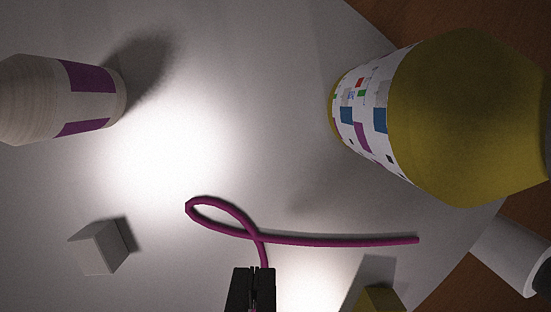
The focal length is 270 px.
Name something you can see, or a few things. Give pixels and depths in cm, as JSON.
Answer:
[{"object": "bottle", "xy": [450, 116], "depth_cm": 6.1}, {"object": "cube", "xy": [99, 248], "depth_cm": 16.6}]

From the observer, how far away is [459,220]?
0.684 ft

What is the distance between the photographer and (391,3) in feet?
3.289

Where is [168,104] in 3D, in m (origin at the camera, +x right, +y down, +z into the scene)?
(-0.079, -0.038, 0.182)

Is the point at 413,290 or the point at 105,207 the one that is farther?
the point at 413,290

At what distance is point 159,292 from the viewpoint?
0.213m

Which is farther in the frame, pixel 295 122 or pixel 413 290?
pixel 413 290

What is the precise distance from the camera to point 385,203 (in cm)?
20.2

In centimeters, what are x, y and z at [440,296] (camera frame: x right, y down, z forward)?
(107.6, 91.1, 132.5)

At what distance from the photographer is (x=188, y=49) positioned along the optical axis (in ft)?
0.575

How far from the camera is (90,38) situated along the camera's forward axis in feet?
0.553

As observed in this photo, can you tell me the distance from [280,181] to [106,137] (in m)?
0.145

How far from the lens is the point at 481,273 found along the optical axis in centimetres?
131.7

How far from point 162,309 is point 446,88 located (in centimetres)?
28.1

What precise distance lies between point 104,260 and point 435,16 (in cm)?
146.4

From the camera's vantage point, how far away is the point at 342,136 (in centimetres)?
16.5

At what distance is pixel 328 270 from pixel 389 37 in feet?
3.728
